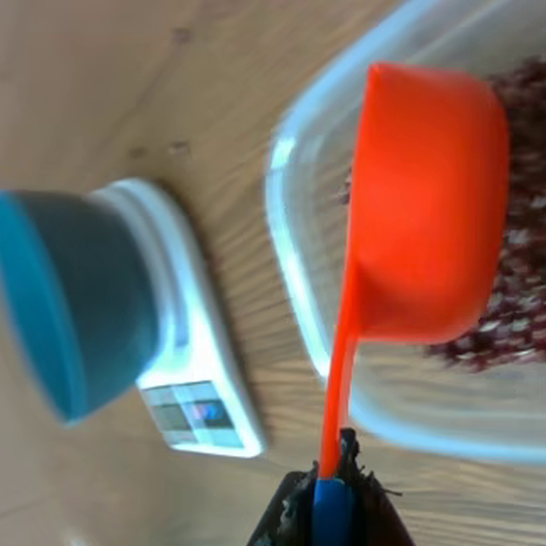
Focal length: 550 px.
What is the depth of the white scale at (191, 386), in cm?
41.2
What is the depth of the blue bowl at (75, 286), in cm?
34.9
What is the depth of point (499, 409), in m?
0.234
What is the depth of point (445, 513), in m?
0.275
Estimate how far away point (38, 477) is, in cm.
104.2
